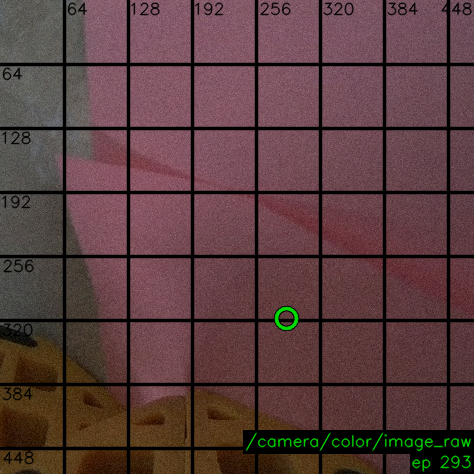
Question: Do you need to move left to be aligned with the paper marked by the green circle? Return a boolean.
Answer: False

